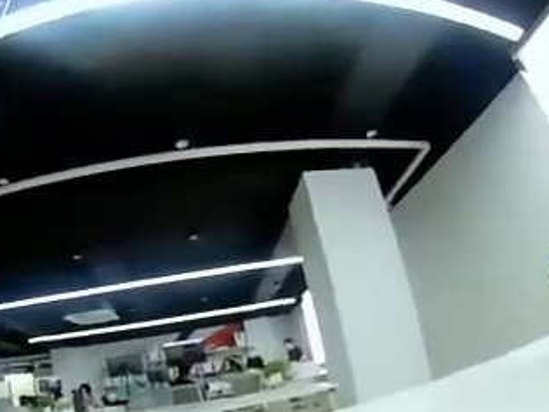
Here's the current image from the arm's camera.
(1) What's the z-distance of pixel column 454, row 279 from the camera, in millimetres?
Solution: About 3007 millimetres
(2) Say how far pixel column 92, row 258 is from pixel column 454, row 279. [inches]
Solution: About 145.9 inches
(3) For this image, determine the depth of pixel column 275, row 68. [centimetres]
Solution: About 224.2 centimetres
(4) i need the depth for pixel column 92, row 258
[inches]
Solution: About 145.0 inches
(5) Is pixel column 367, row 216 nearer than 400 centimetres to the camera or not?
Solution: Yep
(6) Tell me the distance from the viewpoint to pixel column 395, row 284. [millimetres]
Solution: About 2863 millimetres
